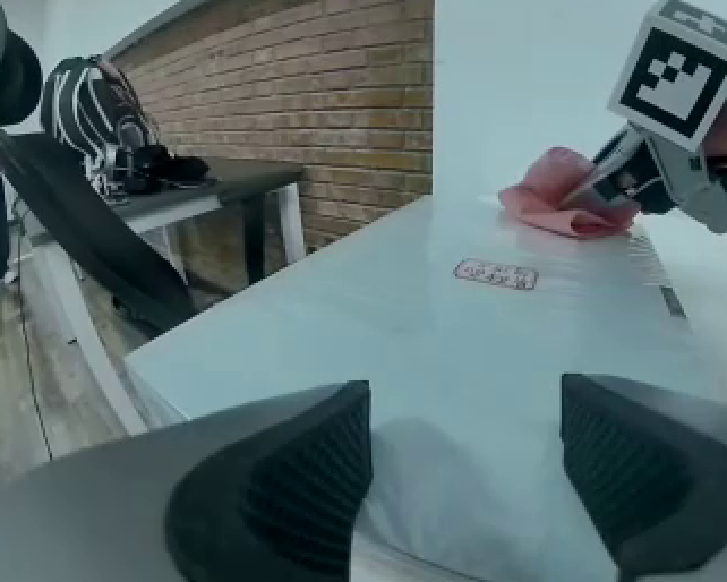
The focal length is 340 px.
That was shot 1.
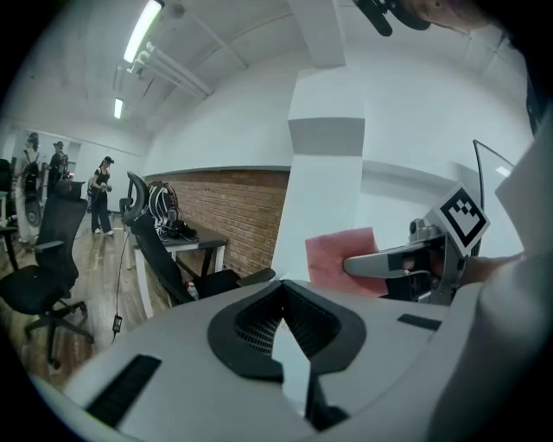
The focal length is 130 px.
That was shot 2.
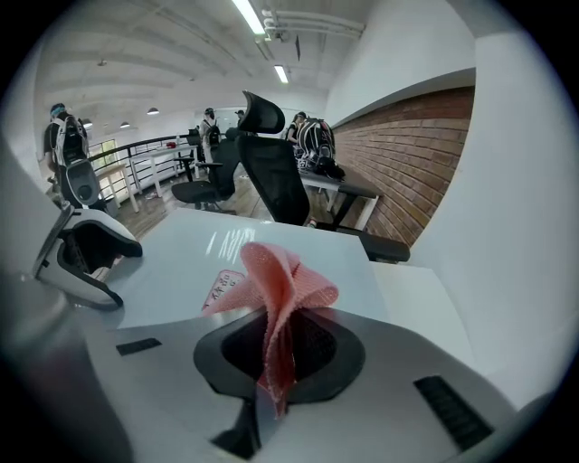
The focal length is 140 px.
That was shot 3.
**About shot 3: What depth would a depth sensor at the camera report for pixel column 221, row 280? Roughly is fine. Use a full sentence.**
From where the picture was taken, pixel column 221, row 280 is about 127 mm away.

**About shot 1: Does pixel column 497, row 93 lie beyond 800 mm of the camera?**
no

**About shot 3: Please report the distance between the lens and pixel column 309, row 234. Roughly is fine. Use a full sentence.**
The camera is separated from pixel column 309, row 234 by 206 mm.

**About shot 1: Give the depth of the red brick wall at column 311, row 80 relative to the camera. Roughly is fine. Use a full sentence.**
Relative to the camera, the red brick wall at column 311, row 80 sits at a depth of 1010 mm.

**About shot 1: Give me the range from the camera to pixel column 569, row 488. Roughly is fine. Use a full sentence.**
The distance from the camera to pixel column 569, row 488 comes out to 84 mm.

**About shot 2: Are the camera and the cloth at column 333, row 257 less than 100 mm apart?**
no

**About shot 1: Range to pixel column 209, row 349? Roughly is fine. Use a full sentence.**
Relative to the camera, pixel column 209, row 349 sits at a depth of 147 mm.

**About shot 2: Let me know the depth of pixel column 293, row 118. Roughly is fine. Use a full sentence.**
Pixel column 293, row 118 has a depth from the camera of 625 mm.

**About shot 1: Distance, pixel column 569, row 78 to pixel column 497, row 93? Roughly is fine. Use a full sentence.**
Pixel column 569, row 78 and pixel column 497, row 93 sit about 139 mm from each other.

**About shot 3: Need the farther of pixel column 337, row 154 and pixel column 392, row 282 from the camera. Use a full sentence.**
Of pixel column 337, row 154 and pixel column 392, row 282, the one with the larger depth is pixel column 337, row 154.

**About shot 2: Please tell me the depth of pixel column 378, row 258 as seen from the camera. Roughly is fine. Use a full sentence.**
Pixel column 378, row 258 lies at roughly 128 mm from the camera.

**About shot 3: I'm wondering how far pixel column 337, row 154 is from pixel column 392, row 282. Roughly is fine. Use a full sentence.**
The actual distance between pixel column 392, row 282 and pixel column 337, row 154 is close to 2639 mm.

